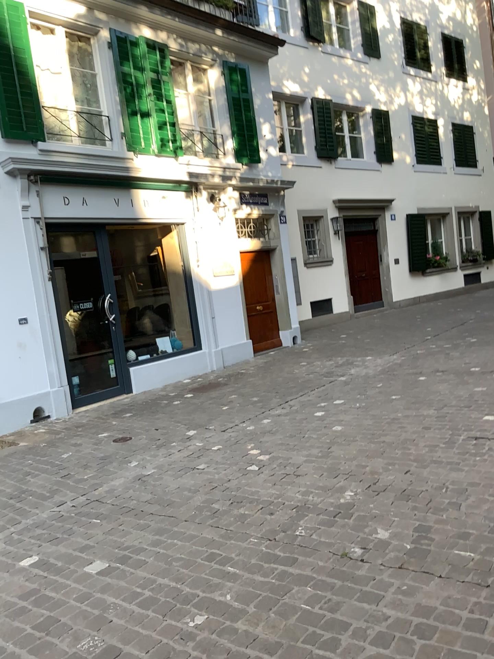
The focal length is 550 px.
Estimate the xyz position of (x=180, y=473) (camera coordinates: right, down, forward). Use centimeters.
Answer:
(-52, 120, 436)

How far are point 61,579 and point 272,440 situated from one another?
2.43 metres

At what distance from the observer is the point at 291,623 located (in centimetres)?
219

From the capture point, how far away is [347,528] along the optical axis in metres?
2.96

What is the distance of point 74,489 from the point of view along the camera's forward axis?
4.30 m

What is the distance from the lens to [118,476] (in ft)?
14.7

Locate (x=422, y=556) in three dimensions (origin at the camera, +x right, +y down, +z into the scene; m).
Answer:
(0.82, 1.09, 2.57)

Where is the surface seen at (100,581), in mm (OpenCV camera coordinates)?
(-733, 1307, 2768)

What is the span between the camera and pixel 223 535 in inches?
122

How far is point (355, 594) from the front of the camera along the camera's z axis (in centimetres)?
233

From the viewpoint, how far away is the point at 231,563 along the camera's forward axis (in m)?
2.74

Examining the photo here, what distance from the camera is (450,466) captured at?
363 centimetres

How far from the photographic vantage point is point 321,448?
4.49 metres

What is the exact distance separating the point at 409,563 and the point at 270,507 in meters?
1.07

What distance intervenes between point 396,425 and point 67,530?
2816 mm
